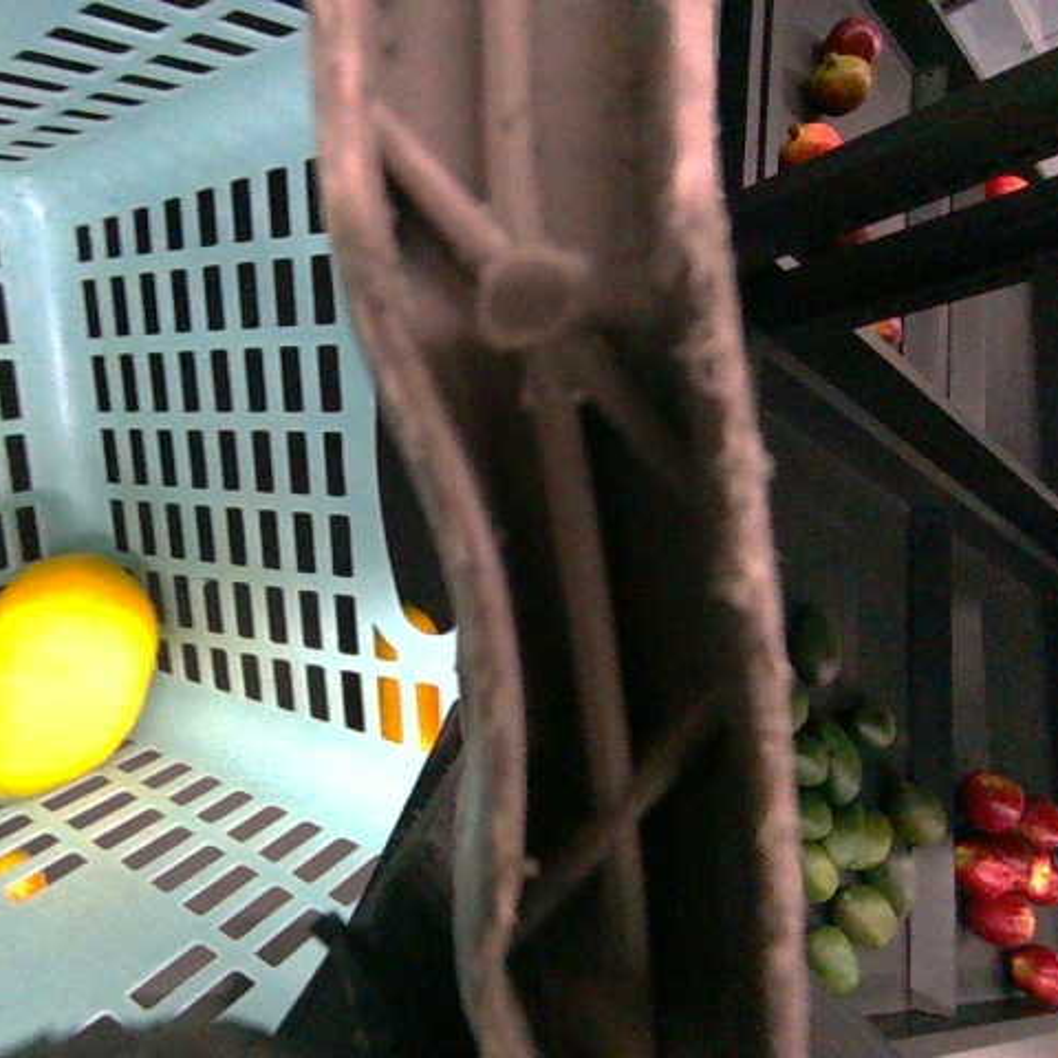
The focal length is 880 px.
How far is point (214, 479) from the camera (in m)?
0.302
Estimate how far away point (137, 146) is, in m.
0.271
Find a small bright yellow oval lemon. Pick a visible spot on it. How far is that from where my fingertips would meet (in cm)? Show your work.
Where the fingertips would meet: pixel (508, 701), depth ≈ 10.2 cm
Small bright yellow oval lemon: pixel (56, 671), depth ≈ 28.8 cm
Forward = object depth - fingertip depth = 28.8 - 10.2 = 18.6 cm
Right of the fingertips ≈ -13.0 cm
Down from the fingertips ≈ 2.4 cm
Distance = √(forward² + right² + down²) = √(18.6² + (-13.0)² + 2.4²) = 22.8 cm
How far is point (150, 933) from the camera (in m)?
0.242
